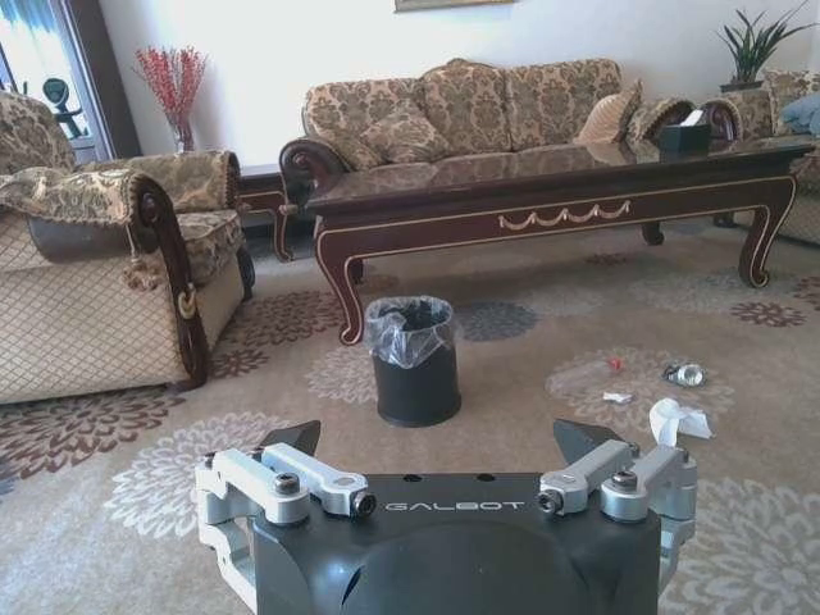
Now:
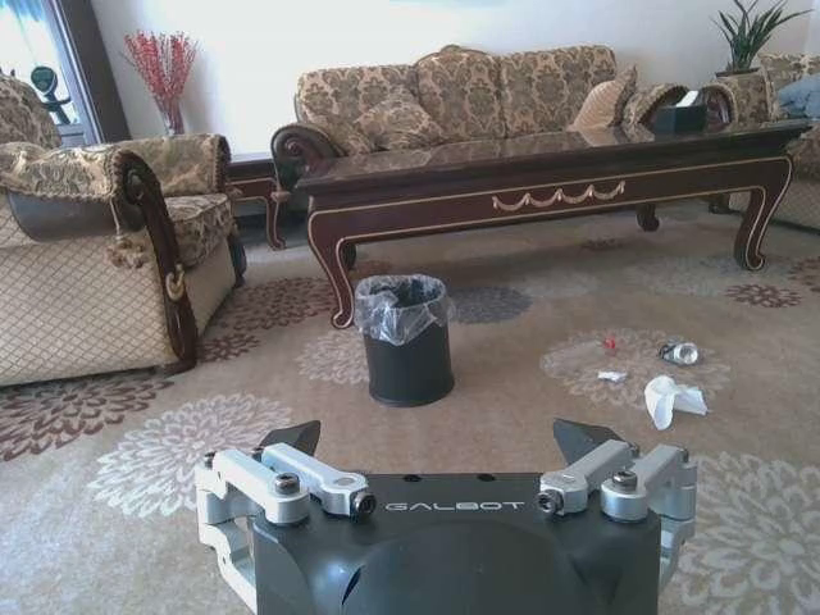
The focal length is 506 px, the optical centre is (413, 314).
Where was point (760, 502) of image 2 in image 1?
[763, 530]
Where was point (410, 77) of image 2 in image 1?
[417, 90]
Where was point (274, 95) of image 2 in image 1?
[283, 107]
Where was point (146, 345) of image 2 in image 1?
[159, 363]
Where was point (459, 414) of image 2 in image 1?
[466, 435]
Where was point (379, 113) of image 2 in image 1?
[386, 126]
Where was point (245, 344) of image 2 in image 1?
[254, 360]
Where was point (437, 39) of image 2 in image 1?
[445, 49]
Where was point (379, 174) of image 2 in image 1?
[387, 195]
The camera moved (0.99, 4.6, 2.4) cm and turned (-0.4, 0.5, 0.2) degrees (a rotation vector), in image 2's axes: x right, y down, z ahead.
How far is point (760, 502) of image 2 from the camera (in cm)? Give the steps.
In image 1: (763, 530)
Lens distortion: small
Without the rotation = (763, 530) rotated by (0.4, -0.5, -0.2) degrees = (756, 523)
Disparity in y = 523 - 502 = 21 px
Pixels from centre = 523 - 314 = 209 px
Depth = (focal length * move down - pixels from centre * move ahead) / disparity = (506 * 4.6 - 209 * 2.4) / 21 = (2327.6 - 501.6) / 21 = 1826 / 21 = 87.0 cm
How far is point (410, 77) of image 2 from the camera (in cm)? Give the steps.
In image 1: (417, 90)
Lens distortion: small
Without the rotation = (417, 90) rotated by (0.4, -0.5, -0.2) degrees = (412, 86)
Disparity in y = 86 - 77 = 9 px, too small to triangulate
Estimated depth ~ 314.8 cm
